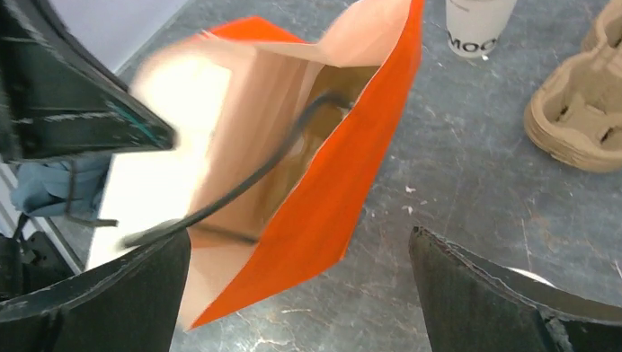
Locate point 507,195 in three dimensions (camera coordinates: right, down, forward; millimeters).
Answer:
(215, 22, 429)

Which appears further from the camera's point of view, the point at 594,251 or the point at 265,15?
the point at 265,15

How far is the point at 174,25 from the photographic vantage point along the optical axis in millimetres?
660

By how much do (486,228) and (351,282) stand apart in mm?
157

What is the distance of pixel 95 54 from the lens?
2.245 feet

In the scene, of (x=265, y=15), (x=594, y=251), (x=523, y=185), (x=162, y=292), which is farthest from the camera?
(x=265, y=15)

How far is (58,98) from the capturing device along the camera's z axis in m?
0.201

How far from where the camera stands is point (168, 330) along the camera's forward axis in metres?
0.122

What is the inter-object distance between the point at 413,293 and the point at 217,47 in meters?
0.318

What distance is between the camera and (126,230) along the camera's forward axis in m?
0.241

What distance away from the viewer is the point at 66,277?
19.76 inches

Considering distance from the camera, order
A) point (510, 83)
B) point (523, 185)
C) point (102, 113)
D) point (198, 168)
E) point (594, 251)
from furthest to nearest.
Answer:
point (510, 83), point (523, 185), point (594, 251), point (198, 168), point (102, 113)

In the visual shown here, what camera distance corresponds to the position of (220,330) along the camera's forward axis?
43.9 cm

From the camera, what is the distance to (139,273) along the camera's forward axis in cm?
10.1

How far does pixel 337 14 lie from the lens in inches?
23.11

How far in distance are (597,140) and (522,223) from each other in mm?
109

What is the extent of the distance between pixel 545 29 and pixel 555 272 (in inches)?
12.11

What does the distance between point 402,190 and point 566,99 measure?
193 mm

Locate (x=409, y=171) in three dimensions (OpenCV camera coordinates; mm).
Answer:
(117, -4, 465)

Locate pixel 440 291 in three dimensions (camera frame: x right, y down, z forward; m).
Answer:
(0.039, 0.035, 0.116)

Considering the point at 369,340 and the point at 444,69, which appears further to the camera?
the point at 444,69

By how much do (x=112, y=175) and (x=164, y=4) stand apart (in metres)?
0.559

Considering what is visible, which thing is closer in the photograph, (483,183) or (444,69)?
(483,183)
